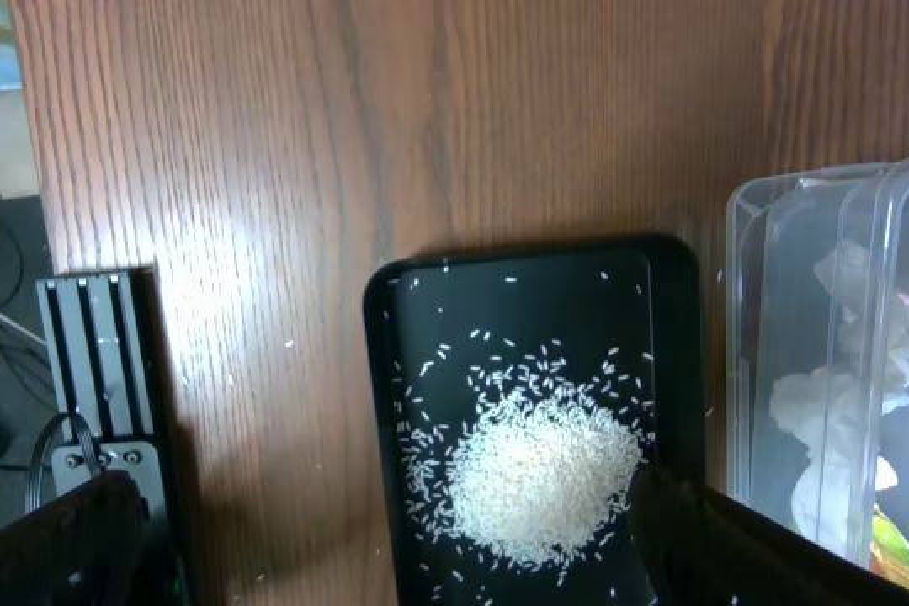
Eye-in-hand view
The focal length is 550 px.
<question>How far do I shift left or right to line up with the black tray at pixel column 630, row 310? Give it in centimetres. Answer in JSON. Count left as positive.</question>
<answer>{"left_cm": -15.8}</answer>
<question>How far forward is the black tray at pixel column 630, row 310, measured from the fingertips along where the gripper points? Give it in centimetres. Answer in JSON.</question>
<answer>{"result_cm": 23.6}</answer>
